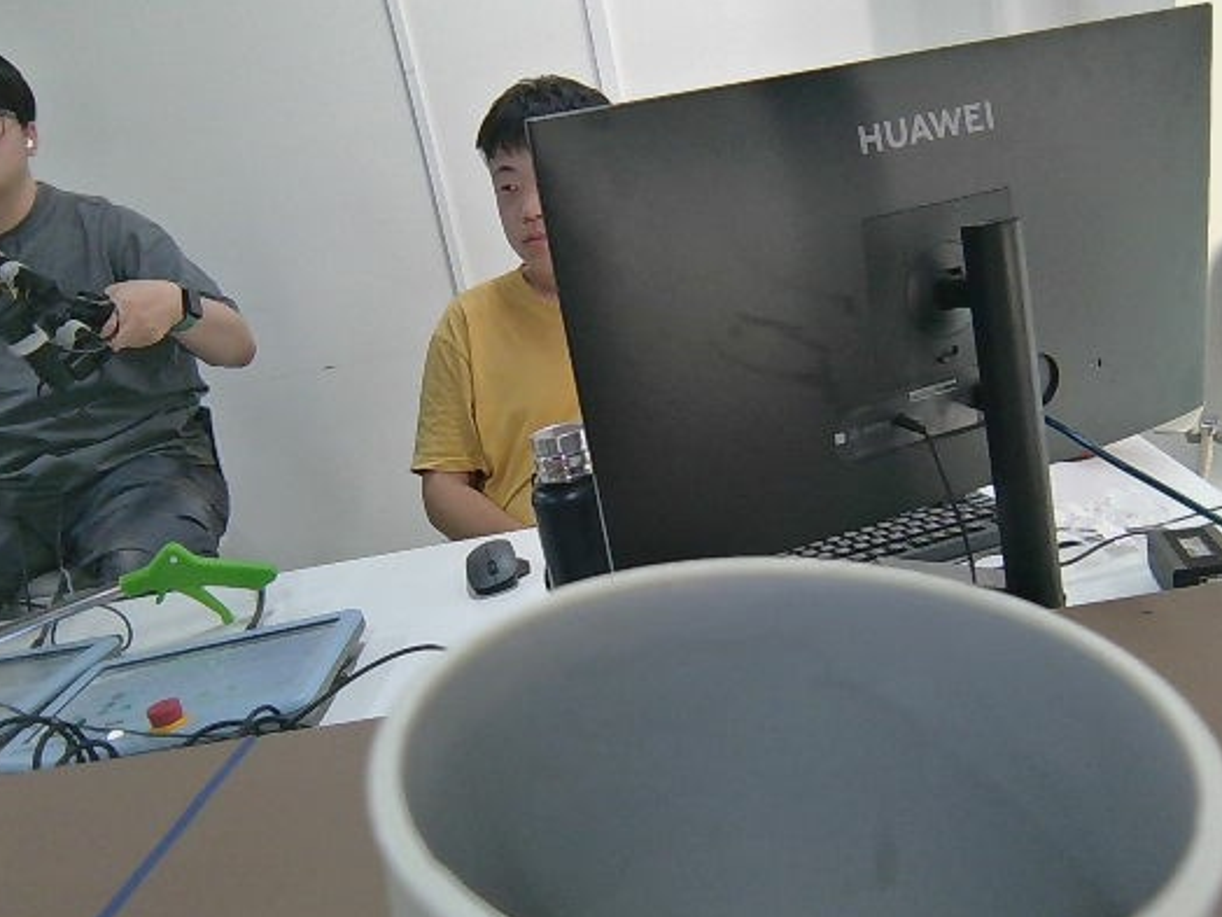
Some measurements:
**Question:** What would you say the width of the dark monitor is (millimeters)? Leave out the unit.
**Answer:** 316

**Question:** I'd like the distance from the camera to the dark monitor. Report lengths in millimeters. Leave out the unit.
**Answer:** 702

